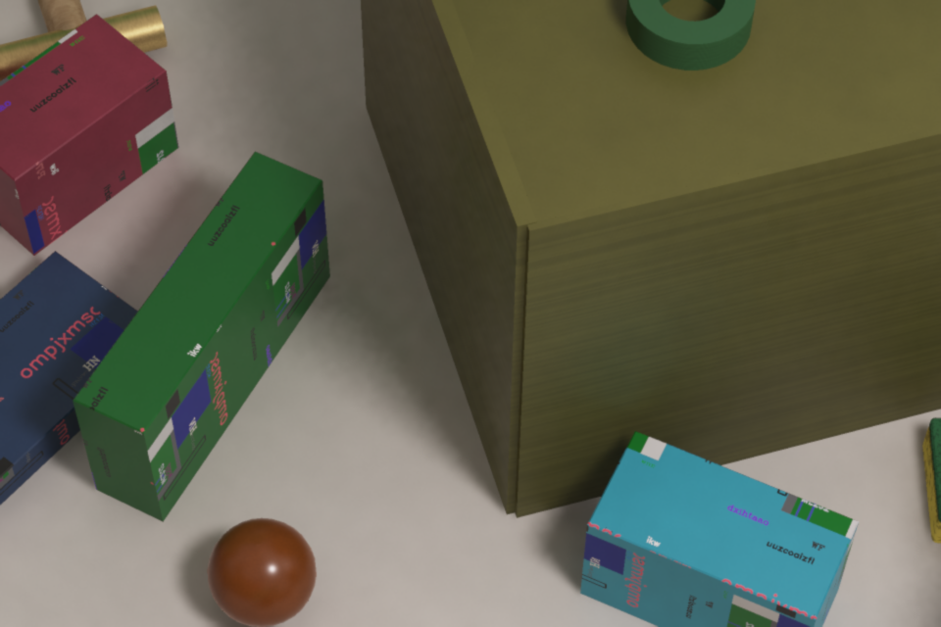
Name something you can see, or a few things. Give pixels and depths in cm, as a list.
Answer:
- box [205, 336]: 121.0 cm

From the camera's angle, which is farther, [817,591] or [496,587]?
[496,587]

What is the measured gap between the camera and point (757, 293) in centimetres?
113.8

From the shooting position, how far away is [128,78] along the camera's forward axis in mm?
1334

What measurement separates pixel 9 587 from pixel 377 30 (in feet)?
1.207

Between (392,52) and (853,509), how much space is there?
355 millimetres

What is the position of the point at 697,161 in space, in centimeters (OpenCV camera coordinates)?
(10.4, -7.0, 105.9)

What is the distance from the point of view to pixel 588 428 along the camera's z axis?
3.937 feet

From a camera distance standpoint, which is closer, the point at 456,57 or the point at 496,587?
the point at 456,57

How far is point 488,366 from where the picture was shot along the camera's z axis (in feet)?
3.944

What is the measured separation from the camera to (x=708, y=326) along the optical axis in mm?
1151

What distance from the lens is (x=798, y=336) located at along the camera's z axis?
118.5 cm

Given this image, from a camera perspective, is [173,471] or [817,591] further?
[173,471]

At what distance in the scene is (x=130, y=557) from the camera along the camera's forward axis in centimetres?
124.3

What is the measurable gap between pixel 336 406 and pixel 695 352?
0.231 meters

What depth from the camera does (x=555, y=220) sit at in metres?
1.040

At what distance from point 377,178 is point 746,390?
29.1 cm

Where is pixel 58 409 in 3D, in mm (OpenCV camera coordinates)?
(-226, 52, 1267)
